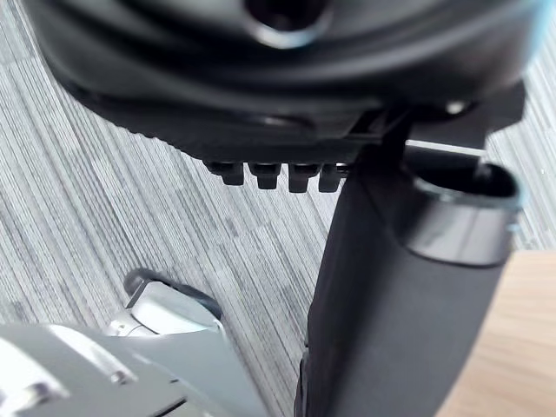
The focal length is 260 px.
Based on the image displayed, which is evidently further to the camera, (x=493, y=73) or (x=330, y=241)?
(x=330, y=241)

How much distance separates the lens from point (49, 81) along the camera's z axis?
492 mm

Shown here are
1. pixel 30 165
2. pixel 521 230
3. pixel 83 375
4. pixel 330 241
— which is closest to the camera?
pixel 330 241

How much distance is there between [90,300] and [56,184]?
0.729 ft

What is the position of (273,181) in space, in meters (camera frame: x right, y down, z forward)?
(-0.008, -0.020, 0.127)

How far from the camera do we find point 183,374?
0.533ft

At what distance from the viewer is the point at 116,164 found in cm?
51.6

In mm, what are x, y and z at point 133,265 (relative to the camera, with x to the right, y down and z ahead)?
(-301, 83, 500)

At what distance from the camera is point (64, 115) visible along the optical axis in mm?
494

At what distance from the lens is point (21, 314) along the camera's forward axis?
0.426 m

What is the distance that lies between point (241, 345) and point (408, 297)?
57.9 cm

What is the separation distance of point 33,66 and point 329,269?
731 millimetres

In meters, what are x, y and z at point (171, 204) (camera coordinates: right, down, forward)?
(-0.246, -0.038, 0.542)

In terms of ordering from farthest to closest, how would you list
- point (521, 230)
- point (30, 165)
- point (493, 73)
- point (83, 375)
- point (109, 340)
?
1. point (521, 230)
2. point (30, 165)
3. point (109, 340)
4. point (83, 375)
5. point (493, 73)

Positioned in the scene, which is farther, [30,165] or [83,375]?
[30,165]

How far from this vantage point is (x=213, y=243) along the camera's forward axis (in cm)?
56.3

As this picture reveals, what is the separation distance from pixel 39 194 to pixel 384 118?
2.050 feet

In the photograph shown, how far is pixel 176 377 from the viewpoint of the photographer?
14.9cm

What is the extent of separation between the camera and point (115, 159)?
517 mm

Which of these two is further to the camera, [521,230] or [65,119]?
[521,230]

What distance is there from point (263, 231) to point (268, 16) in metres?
0.578

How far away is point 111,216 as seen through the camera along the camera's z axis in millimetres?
499
